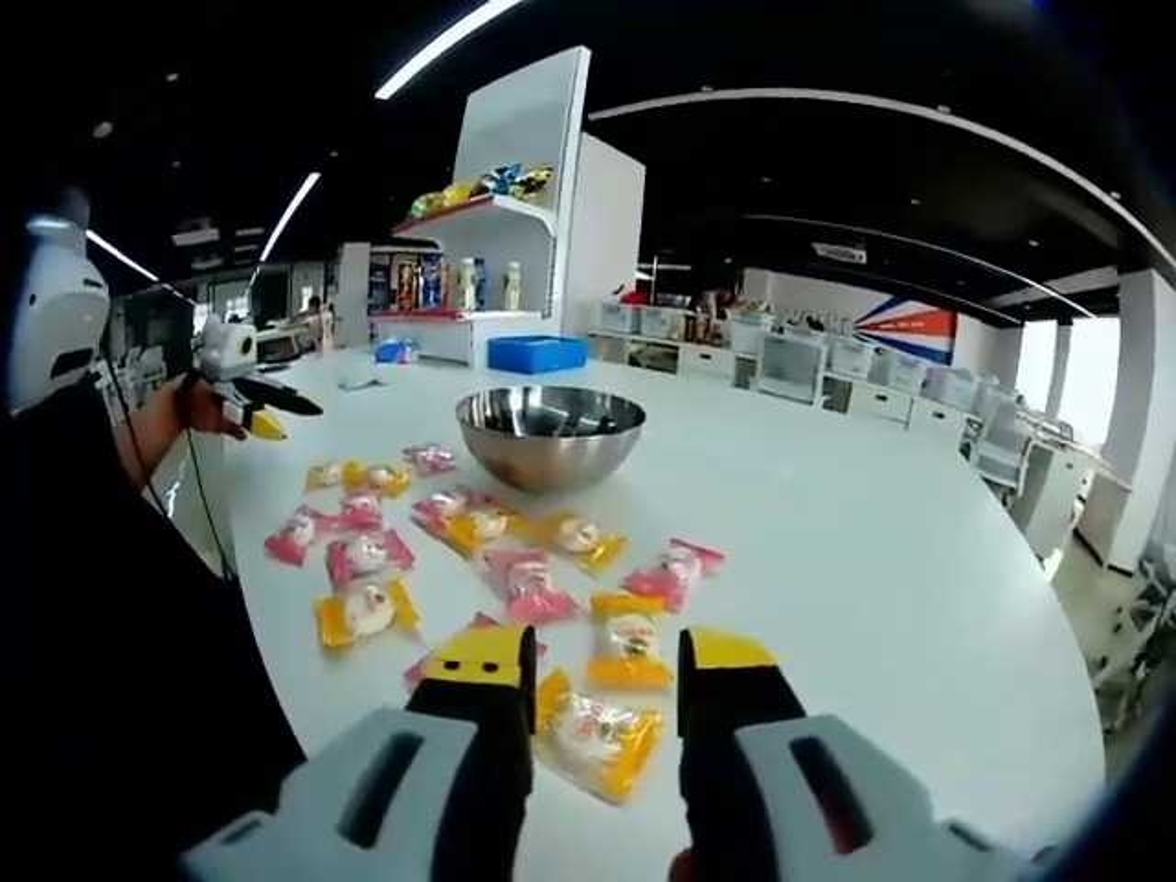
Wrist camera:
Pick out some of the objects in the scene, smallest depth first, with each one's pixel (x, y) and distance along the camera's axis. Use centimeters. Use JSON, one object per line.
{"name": "colorful snack bag", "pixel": [601, 746], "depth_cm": 14.3}
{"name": "colorful snack bag", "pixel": [368, 607], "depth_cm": 20.1}
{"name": "colorful snack bag", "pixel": [627, 655], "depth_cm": 20.3}
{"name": "colorful snack bag", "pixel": [291, 542], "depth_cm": 24.6}
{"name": "colorful snack bag", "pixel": [362, 554], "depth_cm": 25.0}
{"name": "colorful snack bag", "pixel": [522, 579], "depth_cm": 25.6}
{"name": "colorful snack bag", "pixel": [682, 565], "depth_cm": 28.9}
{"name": "colorful snack bag", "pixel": [361, 509], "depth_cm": 31.2}
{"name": "colorful snack bag", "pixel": [570, 533], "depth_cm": 31.7}
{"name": "silver metal bowl", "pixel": [535, 440], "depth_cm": 31.8}
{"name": "colorful snack bag", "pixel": [329, 473], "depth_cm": 36.9}
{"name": "colorful snack bag", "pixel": [383, 480], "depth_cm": 37.8}
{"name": "colorful snack bag", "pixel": [434, 458], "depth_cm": 45.5}
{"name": "blue plastic bin", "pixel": [530, 355], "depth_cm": 102.9}
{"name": "white display shelf", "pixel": [463, 223], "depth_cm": 116.8}
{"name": "white storage bin", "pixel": [848, 357], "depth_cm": 193.0}
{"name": "white storage bin", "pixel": [746, 329], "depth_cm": 222.8}
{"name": "white storage bin", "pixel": [656, 322], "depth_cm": 271.9}
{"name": "white storage bin", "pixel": [621, 318], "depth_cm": 292.0}

